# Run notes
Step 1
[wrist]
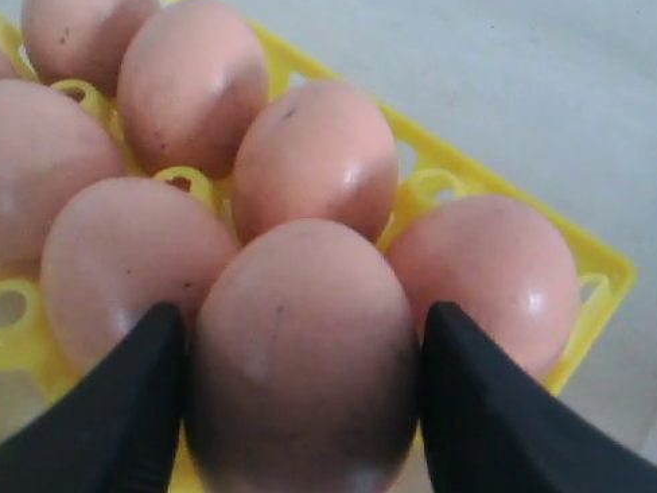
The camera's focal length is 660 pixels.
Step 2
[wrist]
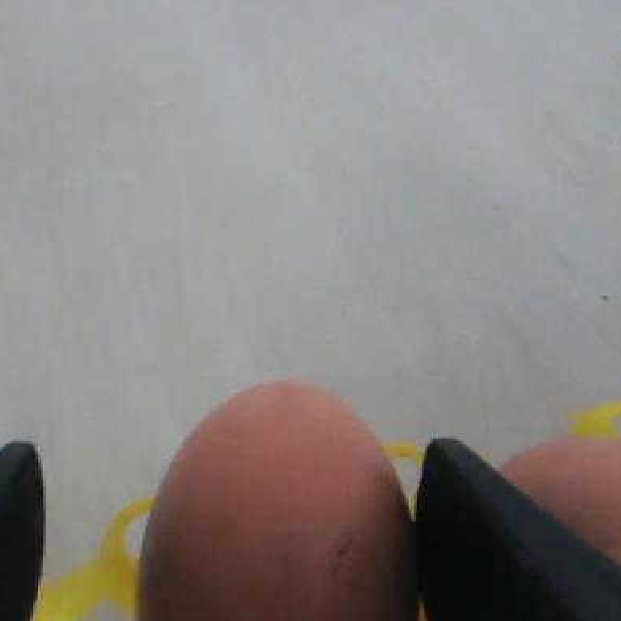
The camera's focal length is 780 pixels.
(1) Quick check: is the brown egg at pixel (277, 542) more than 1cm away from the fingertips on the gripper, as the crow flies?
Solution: Yes.
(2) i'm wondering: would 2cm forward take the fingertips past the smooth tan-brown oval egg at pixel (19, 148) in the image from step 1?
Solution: No.
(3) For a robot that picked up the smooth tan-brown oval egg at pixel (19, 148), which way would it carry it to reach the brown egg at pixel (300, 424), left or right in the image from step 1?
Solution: right
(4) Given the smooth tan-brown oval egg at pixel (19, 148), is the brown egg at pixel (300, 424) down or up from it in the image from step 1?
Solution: down
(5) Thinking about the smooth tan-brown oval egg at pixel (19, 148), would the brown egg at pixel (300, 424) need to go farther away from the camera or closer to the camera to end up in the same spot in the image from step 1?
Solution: farther
